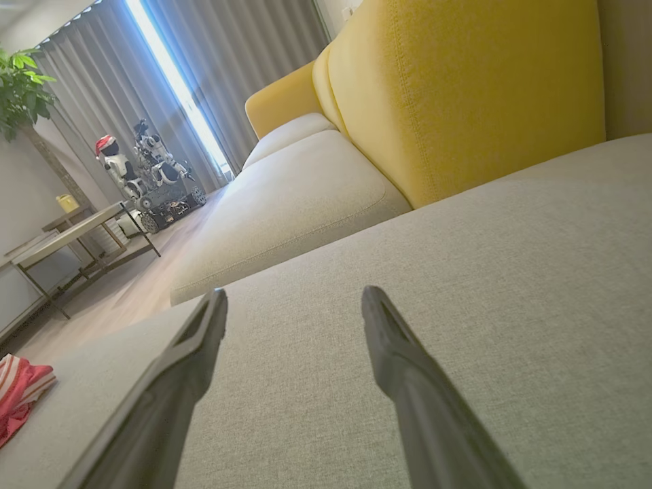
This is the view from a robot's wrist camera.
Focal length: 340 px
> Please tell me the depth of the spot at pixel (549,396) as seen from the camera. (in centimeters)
19 centimeters.
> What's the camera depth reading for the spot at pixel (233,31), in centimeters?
332 centimeters.
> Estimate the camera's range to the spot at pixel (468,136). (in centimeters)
55 centimeters.
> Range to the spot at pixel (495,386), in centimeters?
20 centimeters.
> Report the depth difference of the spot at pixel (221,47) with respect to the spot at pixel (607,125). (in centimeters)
278 centimeters.
